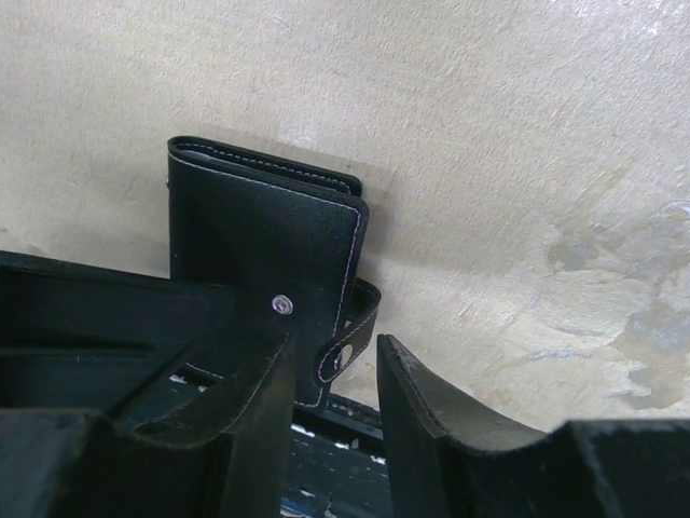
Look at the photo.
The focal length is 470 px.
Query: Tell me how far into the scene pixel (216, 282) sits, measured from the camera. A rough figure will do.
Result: Relative to the camera, pixel (216, 282) sits at a depth of 19 cm.
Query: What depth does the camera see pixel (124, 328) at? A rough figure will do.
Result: From where the picture was taken, pixel (124, 328) is about 14 cm away.
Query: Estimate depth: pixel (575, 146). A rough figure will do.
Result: The distance between the lens and pixel (575, 146) is 15 cm.
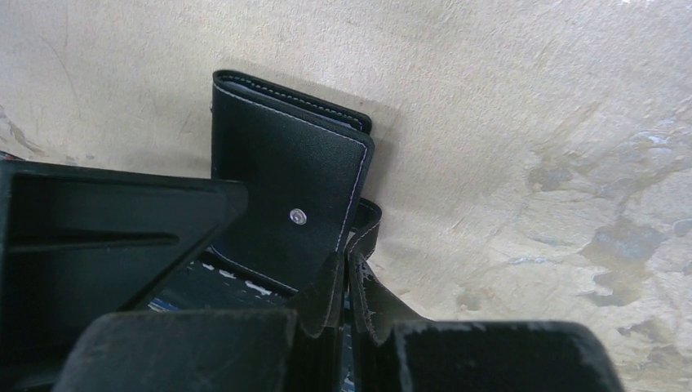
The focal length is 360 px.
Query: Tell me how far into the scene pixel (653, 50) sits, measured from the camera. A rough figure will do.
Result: Relative to the camera, pixel (653, 50) sits at a depth of 11 cm.
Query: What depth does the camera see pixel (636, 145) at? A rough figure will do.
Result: From where the picture was taken, pixel (636, 145) is about 13 cm away.
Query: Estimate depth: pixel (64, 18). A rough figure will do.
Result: The distance between the lens and pixel (64, 18) is 17 cm.
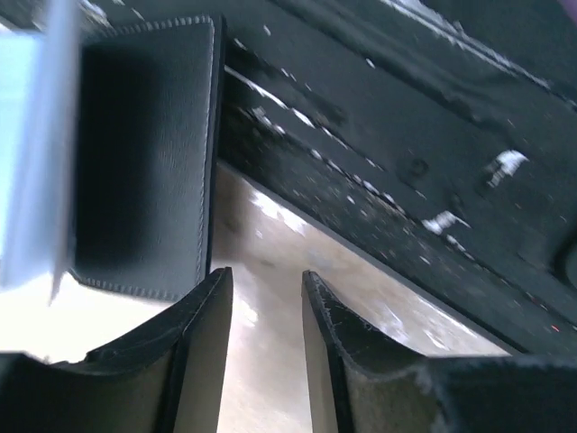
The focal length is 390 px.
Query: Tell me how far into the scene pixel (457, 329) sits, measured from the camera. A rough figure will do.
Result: Relative to the camera, pixel (457, 329) sits at a depth of 15 cm.
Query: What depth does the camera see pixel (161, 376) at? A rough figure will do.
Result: From where the picture was taken, pixel (161, 376) is about 7 cm away.
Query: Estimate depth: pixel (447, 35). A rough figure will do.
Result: The distance between the lens and pixel (447, 35) is 14 cm.
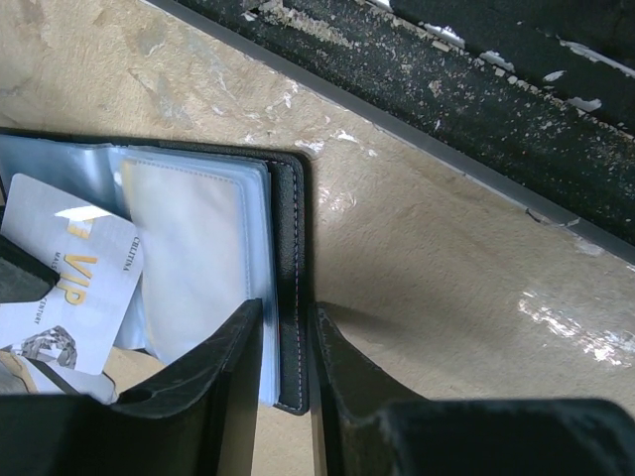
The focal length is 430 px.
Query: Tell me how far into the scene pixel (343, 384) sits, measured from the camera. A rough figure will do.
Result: Relative to the camera, pixel (343, 384) sits at a depth of 8 cm.
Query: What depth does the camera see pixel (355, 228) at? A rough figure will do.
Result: From where the picture was taken, pixel (355, 228) is about 13 cm away.
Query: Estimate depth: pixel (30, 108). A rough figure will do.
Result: The distance between the lens and pixel (30, 108) is 18 cm.
